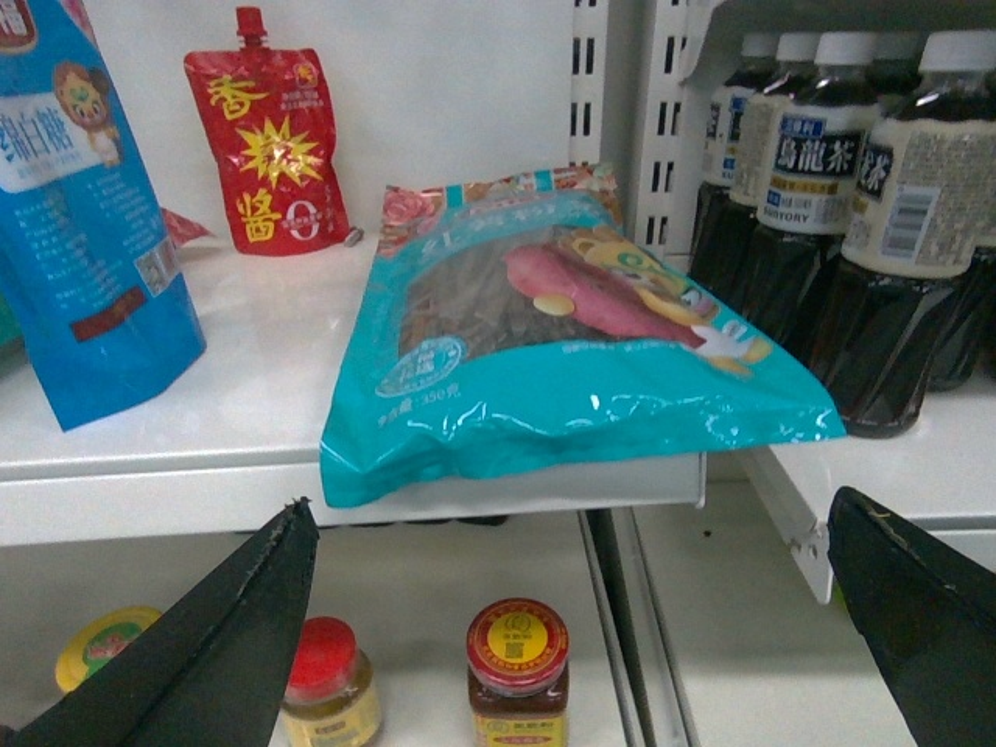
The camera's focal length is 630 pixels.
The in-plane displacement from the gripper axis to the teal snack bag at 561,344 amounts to 1 inch right and 2 inches down.
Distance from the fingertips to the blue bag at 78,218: 11 inches.
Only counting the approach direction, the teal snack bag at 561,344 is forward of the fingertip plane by 6 inches.
